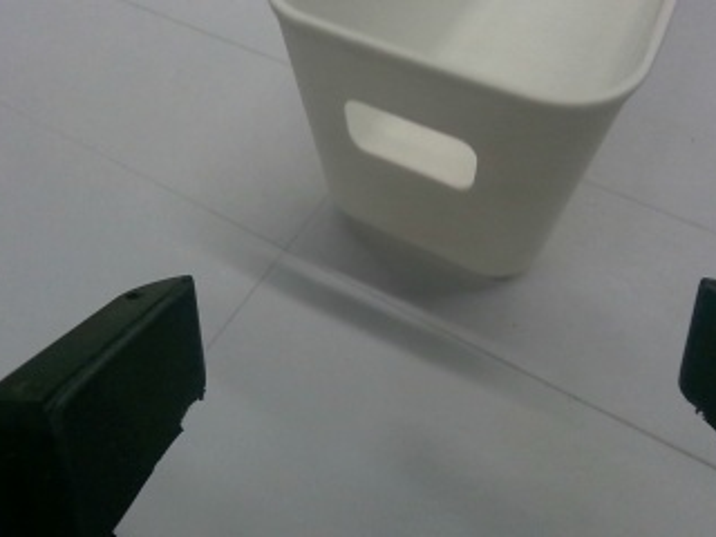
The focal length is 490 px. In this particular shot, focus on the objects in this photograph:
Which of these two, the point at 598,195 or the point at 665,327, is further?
the point at 598,195

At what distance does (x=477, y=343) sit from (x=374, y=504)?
65mm

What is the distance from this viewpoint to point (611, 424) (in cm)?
15.8

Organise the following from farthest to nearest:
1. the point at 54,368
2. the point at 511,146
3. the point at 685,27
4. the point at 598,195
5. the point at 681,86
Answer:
the point at 685,27 > the point at 681,86 > the point at 598,195 > the point at 511,146 > the point at 54,368

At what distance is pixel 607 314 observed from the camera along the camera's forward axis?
6.94 inches

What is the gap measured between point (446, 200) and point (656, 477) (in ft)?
0.367

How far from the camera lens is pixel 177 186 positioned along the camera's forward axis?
0.222 metres

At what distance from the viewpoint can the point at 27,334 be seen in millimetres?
192

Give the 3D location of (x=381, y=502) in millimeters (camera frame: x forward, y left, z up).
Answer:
(153, -8, -74)

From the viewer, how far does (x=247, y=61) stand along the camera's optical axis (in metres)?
0.260

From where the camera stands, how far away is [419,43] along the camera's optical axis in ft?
0.812

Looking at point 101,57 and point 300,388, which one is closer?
point 300,388

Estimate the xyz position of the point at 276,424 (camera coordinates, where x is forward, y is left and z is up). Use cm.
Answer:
(16.8, 2.7, -5.3)

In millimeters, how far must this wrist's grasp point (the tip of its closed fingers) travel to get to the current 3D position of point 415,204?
58

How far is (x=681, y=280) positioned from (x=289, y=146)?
0.578 ft

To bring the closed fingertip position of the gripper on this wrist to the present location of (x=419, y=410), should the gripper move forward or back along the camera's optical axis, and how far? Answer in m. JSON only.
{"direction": "forward", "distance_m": 0.055}

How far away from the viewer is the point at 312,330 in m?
0.184

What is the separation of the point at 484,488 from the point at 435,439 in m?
0.021

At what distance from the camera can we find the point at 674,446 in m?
0.152

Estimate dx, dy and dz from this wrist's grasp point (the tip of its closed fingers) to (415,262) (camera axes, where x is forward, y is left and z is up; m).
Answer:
(0.082, -0.006, 0.009)

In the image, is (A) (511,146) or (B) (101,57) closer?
(A) (511,146)

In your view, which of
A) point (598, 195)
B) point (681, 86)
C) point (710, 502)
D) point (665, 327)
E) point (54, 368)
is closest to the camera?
point (54, 368)

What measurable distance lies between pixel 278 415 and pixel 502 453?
0.250 feet

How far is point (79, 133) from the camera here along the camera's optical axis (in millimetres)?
243

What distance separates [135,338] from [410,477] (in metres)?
0.113

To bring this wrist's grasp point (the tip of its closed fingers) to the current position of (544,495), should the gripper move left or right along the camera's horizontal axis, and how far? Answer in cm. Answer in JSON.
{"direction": "right", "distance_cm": 4.2}

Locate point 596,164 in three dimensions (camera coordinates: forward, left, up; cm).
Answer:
(21.0, -10.7, 4.7)
